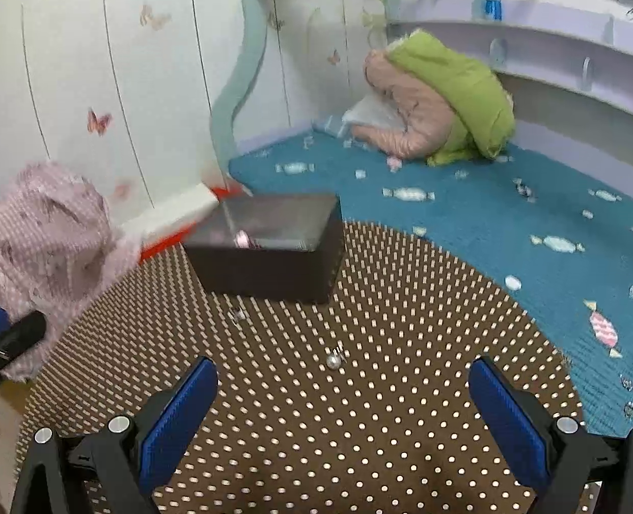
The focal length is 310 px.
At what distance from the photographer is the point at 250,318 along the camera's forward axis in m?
0.30

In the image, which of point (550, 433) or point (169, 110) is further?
point (169, 110)

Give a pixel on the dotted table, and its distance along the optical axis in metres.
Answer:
[394, 490], 0.156 metres

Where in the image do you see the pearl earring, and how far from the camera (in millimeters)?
[334,359], 237 millimeters

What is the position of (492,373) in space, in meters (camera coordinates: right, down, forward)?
(0.058, 0.039, 0.088)

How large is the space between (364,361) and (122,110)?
4.715 feet

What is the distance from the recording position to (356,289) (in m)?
0.31

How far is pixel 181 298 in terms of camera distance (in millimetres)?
336

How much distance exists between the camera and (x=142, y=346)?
28.8cm

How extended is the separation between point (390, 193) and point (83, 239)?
1094 millimetres

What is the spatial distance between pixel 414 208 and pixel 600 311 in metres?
0.62

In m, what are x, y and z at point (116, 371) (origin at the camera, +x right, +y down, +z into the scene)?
(-0.211, 0.115, 0.264)

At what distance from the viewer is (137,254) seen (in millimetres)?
1098

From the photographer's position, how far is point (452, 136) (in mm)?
1076

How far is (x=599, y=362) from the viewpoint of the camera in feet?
1.34

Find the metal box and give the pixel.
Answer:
(266,258)

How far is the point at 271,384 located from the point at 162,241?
43.85 inches

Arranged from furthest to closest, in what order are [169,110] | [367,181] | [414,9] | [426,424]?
[414,9] > [169,110] > [367,181] > [426,424]

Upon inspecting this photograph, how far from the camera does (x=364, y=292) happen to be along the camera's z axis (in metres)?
0.30

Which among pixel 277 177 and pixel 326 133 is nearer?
pixel 277 177
